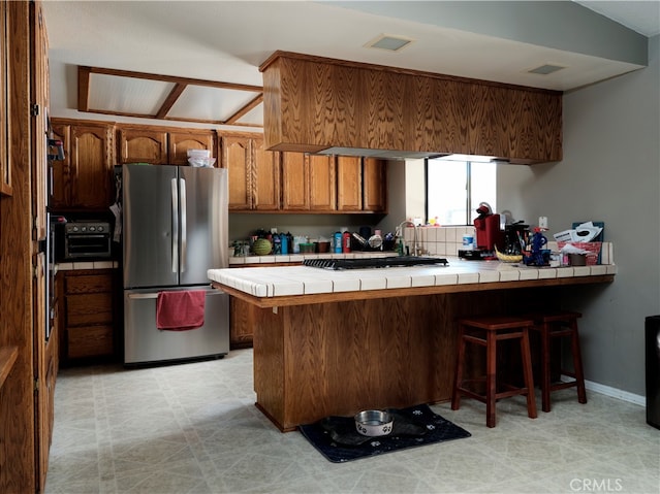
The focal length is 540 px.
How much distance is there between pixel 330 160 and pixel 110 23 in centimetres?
343

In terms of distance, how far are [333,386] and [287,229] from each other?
3.13 metres

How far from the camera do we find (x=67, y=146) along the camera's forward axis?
15.7 feet

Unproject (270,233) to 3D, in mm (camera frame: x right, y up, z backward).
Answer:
(-655, 147, -5874)

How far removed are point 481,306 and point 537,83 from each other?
1.60 m

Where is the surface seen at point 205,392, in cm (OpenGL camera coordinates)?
(-89, -103, -382)

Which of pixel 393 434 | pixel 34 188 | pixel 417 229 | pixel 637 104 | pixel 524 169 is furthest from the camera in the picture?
pixel 417 229

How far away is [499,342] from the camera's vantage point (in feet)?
12.3

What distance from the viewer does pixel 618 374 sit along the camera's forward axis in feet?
11.8

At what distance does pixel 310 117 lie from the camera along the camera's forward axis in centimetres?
314

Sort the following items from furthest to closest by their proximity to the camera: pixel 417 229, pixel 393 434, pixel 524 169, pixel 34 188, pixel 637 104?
pixel 417 229 > pixel 524 169 > pixel 637 104 > pixel 393 434 > pixel 34 188

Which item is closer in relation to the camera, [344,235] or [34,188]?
[34,188]

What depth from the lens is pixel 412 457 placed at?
2.66 metres

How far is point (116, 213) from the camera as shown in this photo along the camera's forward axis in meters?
4.65

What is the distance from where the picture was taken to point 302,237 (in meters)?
6.03

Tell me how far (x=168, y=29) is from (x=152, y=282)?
97.1 inches

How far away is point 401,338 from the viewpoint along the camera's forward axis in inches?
133

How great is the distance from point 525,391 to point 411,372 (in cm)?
68

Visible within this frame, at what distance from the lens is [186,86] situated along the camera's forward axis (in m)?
3.73

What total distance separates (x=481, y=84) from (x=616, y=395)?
229cm

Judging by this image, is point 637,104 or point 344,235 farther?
point 344,235

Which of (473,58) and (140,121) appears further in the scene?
(140,121)

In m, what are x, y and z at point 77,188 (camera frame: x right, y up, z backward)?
(-2.27, 0.53, -4.85)
